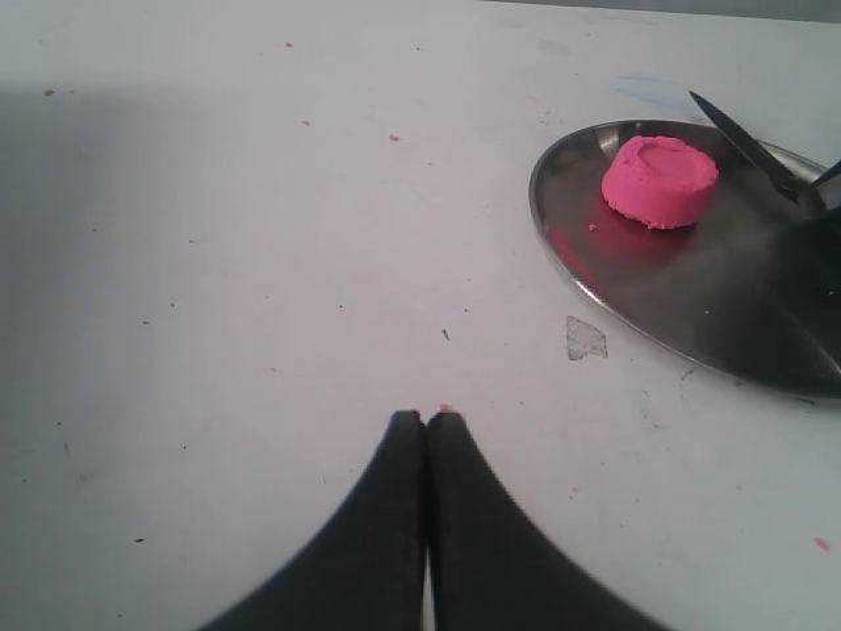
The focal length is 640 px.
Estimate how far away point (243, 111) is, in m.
0.459
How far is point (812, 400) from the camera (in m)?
0.315
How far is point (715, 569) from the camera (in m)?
0.251
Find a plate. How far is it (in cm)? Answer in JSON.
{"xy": [737, 289], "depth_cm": 37.8}
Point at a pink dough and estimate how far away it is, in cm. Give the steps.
Position in the image: (659, 183)
Endpoints: (616, 159), (707, 205)
Apparent size = sqrt((707 - 616)^2 + (205 - 159)^2) = 102 px
Physical size: about 6.3 cm
Distance = focal length * physical size / apparent size = 640 * 6.3 / 102 = 39.5 cm
